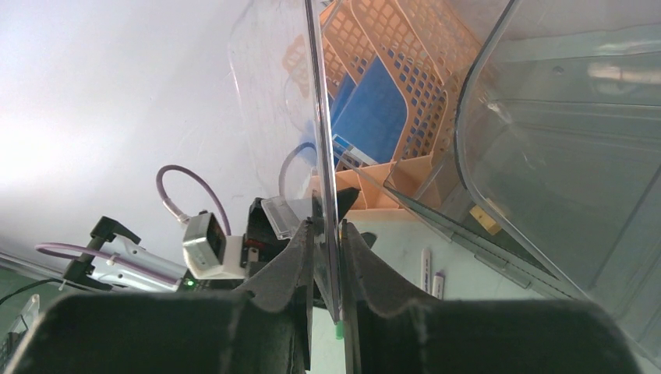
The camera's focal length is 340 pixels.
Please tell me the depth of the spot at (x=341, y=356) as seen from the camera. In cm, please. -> 53.3 centimetres
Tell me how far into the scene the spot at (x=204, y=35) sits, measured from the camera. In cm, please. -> 85.7 centimetres
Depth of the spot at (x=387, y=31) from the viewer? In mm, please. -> 574 millimetres
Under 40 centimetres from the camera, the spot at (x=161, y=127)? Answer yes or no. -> no
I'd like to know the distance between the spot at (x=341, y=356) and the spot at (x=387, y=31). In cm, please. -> 54.4 centimetres
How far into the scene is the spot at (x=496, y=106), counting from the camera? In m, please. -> 0.426 metres
